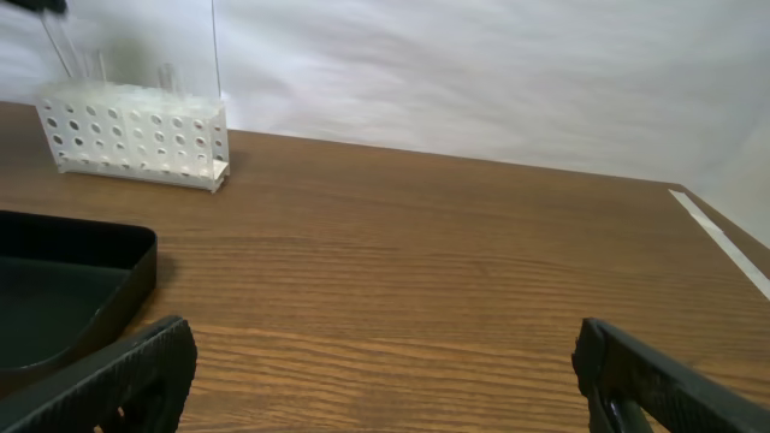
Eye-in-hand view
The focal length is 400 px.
Compared with the jaws, the black tray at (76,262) is off to the left.
Projected onto the approach axis, the distance from the fingertips to the black tray comes to 19.3 centimeters.
